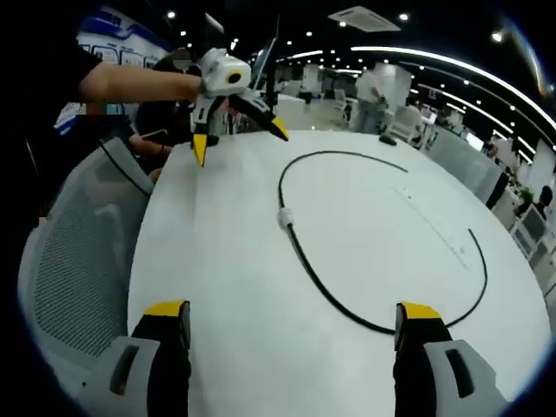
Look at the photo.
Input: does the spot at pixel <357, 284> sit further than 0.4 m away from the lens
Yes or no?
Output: no
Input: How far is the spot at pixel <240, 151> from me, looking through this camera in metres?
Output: 0.517
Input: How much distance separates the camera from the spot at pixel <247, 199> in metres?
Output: 0.344
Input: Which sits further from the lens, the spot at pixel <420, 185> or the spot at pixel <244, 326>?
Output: spot at pixel <420, 185>
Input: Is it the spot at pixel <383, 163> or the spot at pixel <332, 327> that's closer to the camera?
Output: spot at pixel <332, 327>
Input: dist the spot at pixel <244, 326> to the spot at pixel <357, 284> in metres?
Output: 0.154
